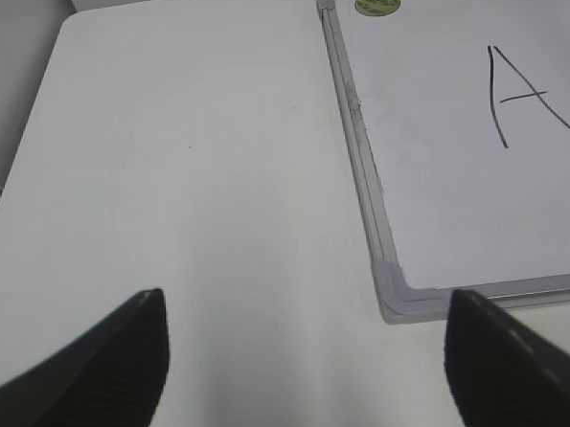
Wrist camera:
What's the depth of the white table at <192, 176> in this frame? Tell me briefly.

40.6 centimeters from the camera.

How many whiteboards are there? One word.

One

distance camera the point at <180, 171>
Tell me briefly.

Roughly 41.0 centimeters.

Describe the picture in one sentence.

A grey-framed whiteboard with black marker lines on it lies on a white surface, with a small green and brown object partly in view at the top and dark, blurry gripper fingers at the bottom.

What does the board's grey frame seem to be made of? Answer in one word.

Plastic

